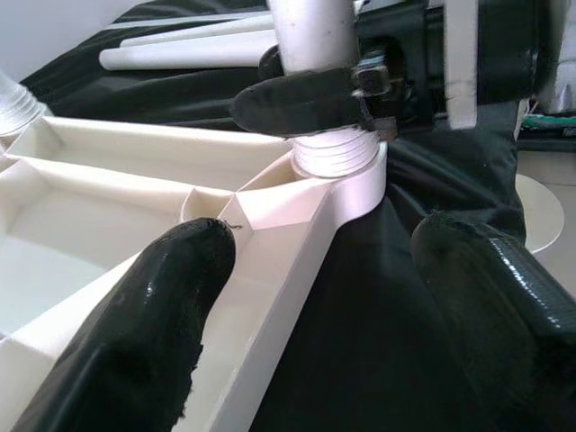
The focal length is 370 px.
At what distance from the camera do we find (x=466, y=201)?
0.229 metres

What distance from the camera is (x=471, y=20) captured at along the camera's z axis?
0.123 metres

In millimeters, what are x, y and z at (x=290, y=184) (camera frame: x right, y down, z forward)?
(-1, -17, 213)

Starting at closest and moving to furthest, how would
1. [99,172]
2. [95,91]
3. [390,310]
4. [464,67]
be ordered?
[464,67] < [390,310] < [99,172] < [95,91]

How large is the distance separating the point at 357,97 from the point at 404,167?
0.377 ft

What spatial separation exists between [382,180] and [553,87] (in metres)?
0.111

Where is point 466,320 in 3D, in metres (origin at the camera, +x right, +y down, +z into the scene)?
(0.035, 0.022, 0.074)

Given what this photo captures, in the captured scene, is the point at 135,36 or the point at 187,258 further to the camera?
the point at 135,36

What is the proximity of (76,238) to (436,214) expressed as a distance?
0.259 meters

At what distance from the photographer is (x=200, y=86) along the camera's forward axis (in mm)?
399

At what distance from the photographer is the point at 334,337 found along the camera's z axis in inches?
7.39

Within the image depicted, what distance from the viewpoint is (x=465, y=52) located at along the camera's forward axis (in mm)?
129

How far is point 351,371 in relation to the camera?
17.5cm

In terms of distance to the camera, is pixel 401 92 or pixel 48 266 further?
pixel 48 266

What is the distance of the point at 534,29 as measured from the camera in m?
0.119

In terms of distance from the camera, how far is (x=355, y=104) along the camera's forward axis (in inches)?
5.94

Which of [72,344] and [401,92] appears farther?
[401,92]

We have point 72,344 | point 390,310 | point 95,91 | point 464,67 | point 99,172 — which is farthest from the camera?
point 95,91

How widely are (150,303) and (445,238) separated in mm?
64

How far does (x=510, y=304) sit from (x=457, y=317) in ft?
0.055

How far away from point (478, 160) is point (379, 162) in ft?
0.265

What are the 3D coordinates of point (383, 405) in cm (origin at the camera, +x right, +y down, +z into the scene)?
(4.1, 8.5, 16.2)

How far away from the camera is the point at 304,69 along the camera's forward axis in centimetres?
16.7
